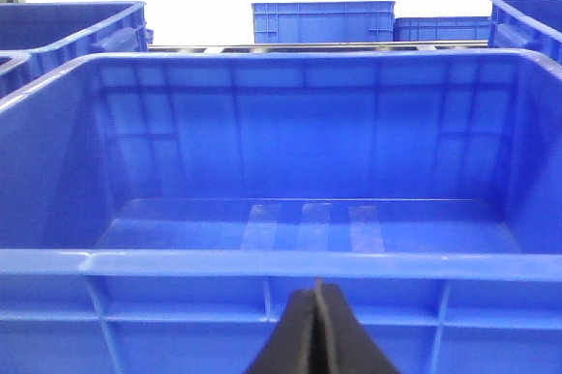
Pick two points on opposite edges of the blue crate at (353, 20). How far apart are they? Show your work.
Real size ≈ 42.3 cm
Edge pixels: (254, 23), (393, 21)
Size in pixels = √((393 - 254)² + (23 - 21)²) = 139 px
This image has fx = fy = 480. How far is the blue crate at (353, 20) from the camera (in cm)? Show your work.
Distance from the camera = focal length · real size / size in pixels = 480 · 42.3 / 139 = 146.1 cm
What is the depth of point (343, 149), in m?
0.49
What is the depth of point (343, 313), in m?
0.10
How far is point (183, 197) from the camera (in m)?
0.53
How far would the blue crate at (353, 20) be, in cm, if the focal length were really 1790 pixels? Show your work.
Distance from the camera = focal length · real size / size in pixels = 1790 · 42.3 / 139 = 544.7 cm
